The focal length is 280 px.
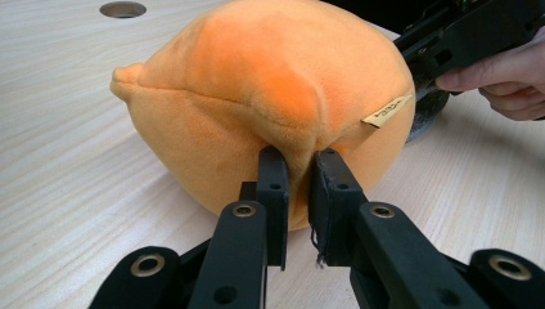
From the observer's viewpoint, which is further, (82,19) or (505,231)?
(82,19)

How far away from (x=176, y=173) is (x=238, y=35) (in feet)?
0.209

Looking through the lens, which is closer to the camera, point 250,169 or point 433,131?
point 250,169

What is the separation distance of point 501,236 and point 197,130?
0.201 metres

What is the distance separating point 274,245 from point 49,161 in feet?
0.543

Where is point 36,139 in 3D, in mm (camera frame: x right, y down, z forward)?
(-153, -10, 179)

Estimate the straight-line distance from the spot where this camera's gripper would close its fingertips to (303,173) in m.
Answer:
0.017

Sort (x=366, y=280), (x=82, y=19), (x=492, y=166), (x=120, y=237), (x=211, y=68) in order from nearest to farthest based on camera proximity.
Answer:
(x=366, y=280) → (x=211, y=68) → (x=120, y=237) → (x=492, y=166) → (x=82, y=19)

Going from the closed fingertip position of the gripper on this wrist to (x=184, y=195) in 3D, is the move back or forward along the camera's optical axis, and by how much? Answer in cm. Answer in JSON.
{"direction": "forward", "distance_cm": 5.3}

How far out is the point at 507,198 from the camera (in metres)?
0.201

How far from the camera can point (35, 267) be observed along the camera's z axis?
0.426ft

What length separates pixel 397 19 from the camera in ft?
1.448

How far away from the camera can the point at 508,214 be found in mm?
191

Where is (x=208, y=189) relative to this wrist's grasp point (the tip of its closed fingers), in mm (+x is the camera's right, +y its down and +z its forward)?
(-36, 7, 1)

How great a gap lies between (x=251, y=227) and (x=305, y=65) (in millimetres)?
57

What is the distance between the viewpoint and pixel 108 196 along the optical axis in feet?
0.523

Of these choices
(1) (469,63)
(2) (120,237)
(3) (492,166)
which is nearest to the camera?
(2) (120,237)

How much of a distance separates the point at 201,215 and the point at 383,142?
0.344ft

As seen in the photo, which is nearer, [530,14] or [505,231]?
[530,14]

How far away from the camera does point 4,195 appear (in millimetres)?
151

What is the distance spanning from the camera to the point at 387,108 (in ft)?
0.363

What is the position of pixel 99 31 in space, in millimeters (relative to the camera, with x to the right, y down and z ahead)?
(-176, -125, 282)

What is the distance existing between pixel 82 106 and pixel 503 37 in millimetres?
278

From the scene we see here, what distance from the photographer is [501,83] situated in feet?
0.607

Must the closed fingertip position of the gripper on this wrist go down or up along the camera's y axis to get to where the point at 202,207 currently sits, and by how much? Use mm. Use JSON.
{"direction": "down", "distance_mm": 24}

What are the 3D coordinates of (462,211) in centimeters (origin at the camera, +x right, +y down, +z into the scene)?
(12.8, 3.9, 18.8)

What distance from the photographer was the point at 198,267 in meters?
0.067
